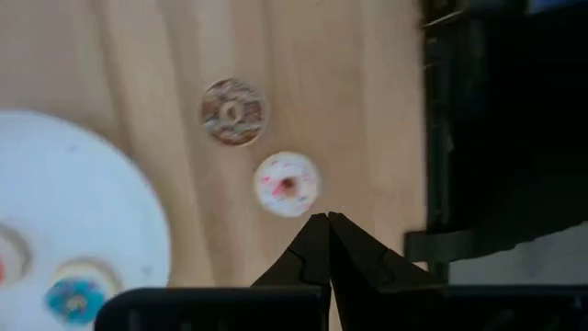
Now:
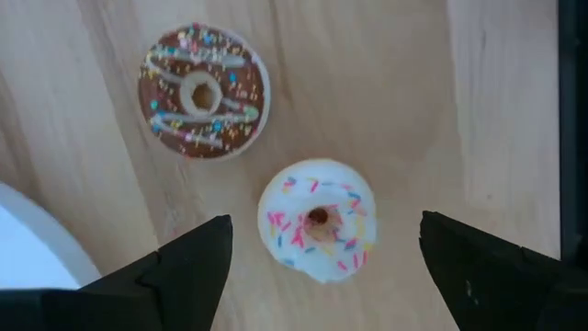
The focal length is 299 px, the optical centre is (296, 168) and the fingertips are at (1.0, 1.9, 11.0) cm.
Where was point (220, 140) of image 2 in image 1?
[239, 137]
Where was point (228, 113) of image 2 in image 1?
[245, 123]
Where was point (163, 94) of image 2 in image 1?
[216, 110]
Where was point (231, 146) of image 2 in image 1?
[244, 141]
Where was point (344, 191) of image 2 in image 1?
[301, 169]
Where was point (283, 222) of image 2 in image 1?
[268, 182]
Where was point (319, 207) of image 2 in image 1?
[288, 177]
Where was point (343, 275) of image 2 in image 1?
[298, 213]
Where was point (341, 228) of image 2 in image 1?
[299, 189]
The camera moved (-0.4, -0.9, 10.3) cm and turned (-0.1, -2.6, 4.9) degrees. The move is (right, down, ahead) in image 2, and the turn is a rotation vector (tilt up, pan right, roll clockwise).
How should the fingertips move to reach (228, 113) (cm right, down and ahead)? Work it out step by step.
Match in image 1: (245, 123)
Lens distortion: small
With the camera's turn undone = (245, 123) rotated by (0.1, 2.6, -4.9) degrees = (255, 127)
Disparity in x = 255 − 228 = 27 px
Pixels from centre = 255 − 296 = -41 px
Depth = (focal length × move right − pixels from centre × move ahead) ÷ disparity = (299 × (-0.4) − (-41) × 10.3) ÷ 27 = (-119.6 − (-422.3)) ÷ 27 = 302.7 ÷ 27 = 11.2 cm
Right of the camera = (x − centre x) × depth ÷ focal length = (228 − 296) × 11.2 ÷ 299 = -2.5 cm
Down from the camera = (y − centre y) × depth ÷ focal length = (113 − 168) × 11.2 ÷ 299 = -2.1 cm
From the fingertips = (right, down, depth) − fingertips = (-2.5, -2.1, 11.2) − (1.0, 1.9, 11.0) = (-3.5, -4.0, 0.2) cm
Would closing now pinch that exact spot? no
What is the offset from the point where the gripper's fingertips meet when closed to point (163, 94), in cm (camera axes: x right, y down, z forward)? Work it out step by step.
Match in image 1: (216, 110)
Lens distortion: small
With the camera's turn undone = (216, 110) rotated by (0.1, 2.6, -4.9) degrees = (226, 117)
Disparity in x = 226 − 163 = 63 px
Pixels from centre = 226 − 296 = -70 px
Depth = (focal length × move right − pixels from centre × move ahead) ÷ disparity = (299 × (-0.4) − (-70) × 10.3) ÷ 63 = (-119.6 − (-721)) ÷ 63 = 601.4 ÷ 63 = 9.5 cm
Right of the camera = (x − centre x) × depth ÷ focal length = (163 − 296) × 9.5 ÷ 299 = -4.2 cm
Down from the camera = (y − centre y) × depth ÷ focal length = (94 − 168) × 9.5 ÷ 299 = -2.4 cm
From the fingertips = (right, down, depth) − fingertips = (-4.2, -2.4, 9.5) − (1.0, 1.9, 11.0) = (-5.2, -4.3, -1.5) cm
Would closing now pinch that exact spot? no
